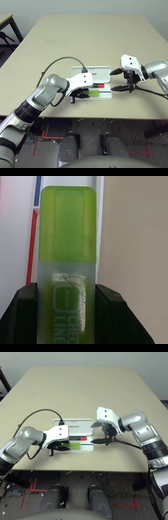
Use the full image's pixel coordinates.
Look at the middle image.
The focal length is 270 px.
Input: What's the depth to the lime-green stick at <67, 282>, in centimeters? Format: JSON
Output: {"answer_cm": 10.4}
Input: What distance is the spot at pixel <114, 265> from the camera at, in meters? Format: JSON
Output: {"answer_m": 0.157}
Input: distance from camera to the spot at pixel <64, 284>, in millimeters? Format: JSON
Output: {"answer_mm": 103}
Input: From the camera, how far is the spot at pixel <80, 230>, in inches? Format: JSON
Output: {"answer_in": 4.3}
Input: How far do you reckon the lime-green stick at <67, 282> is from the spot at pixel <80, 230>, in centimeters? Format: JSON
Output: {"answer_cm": 2.2}
